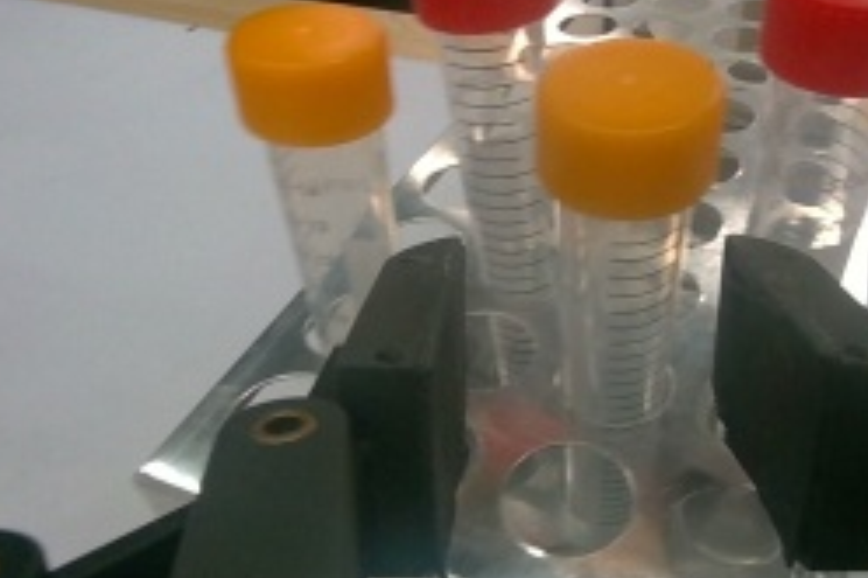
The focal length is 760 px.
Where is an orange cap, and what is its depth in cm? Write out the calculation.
Location: (309, 50)
Edge pixels: (232, 75), (386, 75)
Span in pixels = 386 - 232 = 154 px
Actual span ≈ 1.9 cm
Depth = focal length · actual span / span in pixels = 760 · 1.9 / 154 = 9.4 cm
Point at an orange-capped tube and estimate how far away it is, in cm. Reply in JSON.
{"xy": [628, 89], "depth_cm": 8.1}
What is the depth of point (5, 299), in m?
0.258
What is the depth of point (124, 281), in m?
0.263
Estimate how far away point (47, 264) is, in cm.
27.1
